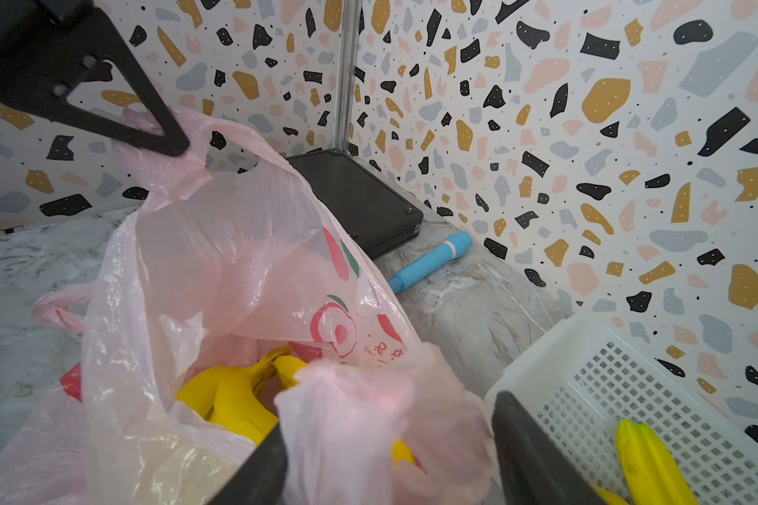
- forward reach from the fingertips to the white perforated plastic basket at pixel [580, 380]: 0.24 m
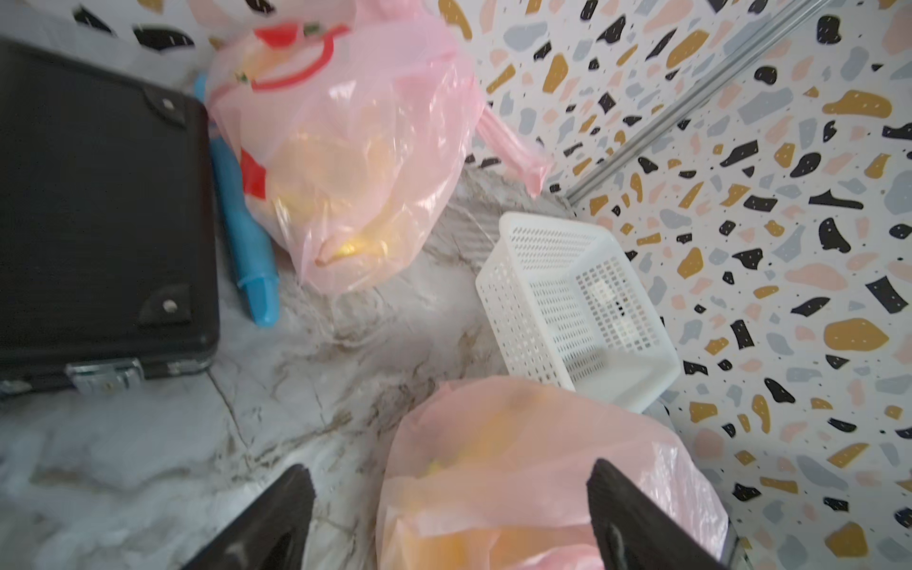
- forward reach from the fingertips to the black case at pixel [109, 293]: 0.10 m
